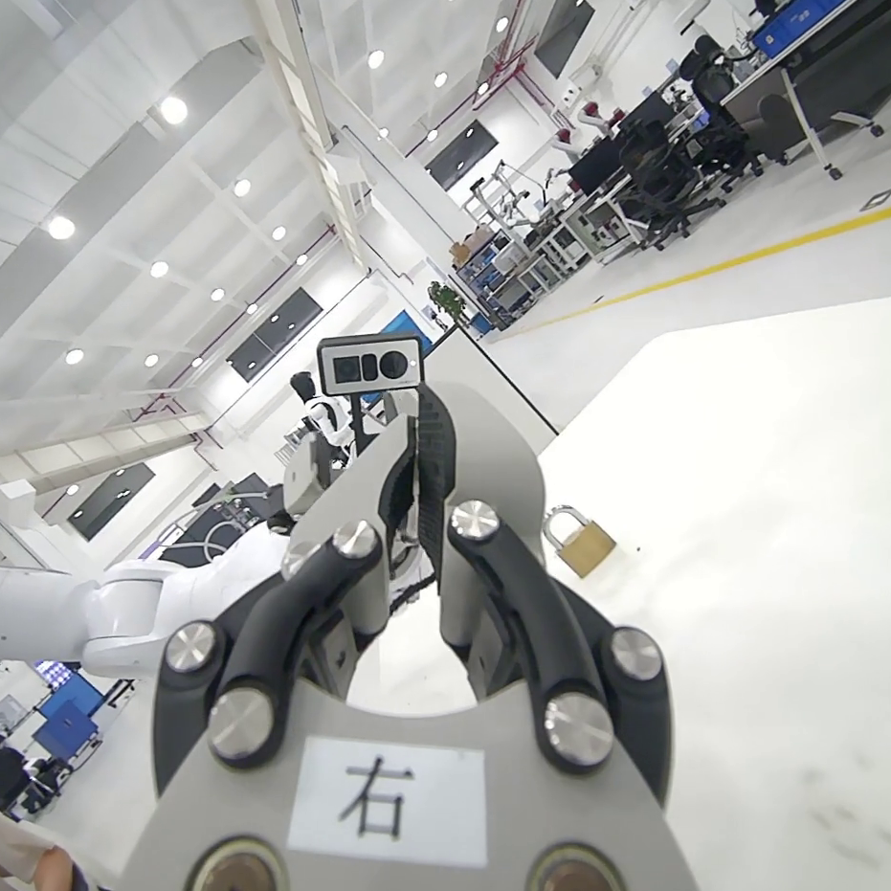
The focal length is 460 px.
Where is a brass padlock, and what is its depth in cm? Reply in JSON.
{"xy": [587, 546], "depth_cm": 39.5}
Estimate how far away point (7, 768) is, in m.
3.764
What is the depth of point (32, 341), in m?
4.263
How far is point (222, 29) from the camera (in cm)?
330.1
